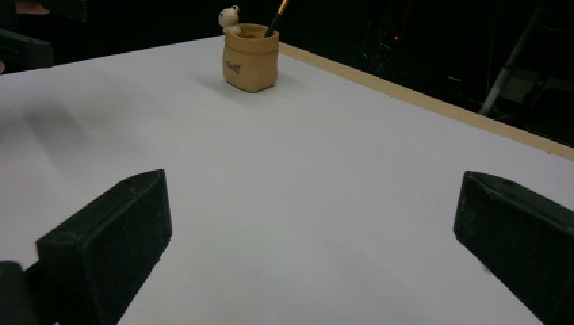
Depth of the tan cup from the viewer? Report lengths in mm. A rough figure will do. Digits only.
387
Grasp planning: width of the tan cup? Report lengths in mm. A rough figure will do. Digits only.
75
